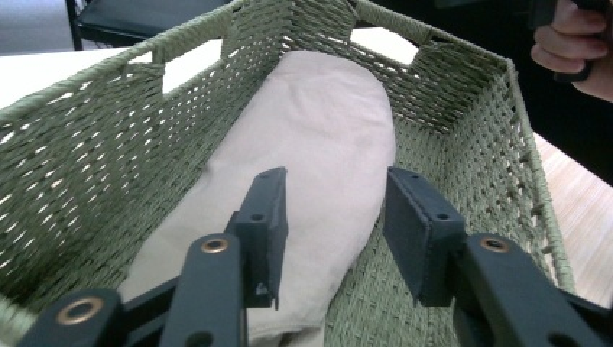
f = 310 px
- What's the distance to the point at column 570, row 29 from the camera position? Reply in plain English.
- The depth is 234 millimetres.
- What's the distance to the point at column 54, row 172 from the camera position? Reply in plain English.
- The depth is 165 millimetres.
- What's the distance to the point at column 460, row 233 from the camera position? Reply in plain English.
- The depth is 73 millimetres.
